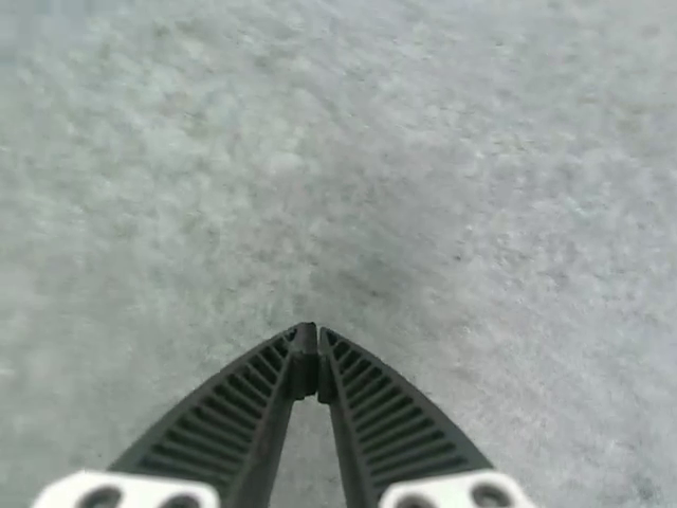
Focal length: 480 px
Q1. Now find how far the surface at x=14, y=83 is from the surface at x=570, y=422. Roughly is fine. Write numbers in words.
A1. three hundred twenty-six millimetres

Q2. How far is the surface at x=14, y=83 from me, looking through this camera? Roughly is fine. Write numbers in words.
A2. two hundred nine millimetres

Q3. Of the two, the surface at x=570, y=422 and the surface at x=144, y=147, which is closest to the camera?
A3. the surface at x=144, y=147

